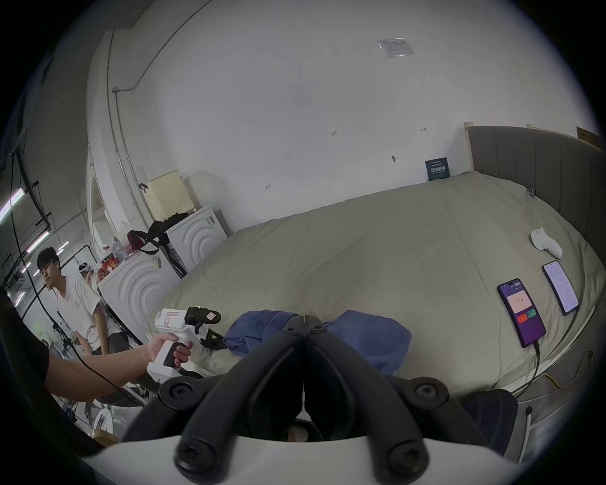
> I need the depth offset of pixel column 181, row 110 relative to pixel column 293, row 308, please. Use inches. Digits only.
29.6
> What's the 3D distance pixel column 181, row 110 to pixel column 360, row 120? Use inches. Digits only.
68.9
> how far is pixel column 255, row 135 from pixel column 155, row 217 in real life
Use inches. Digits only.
49.2
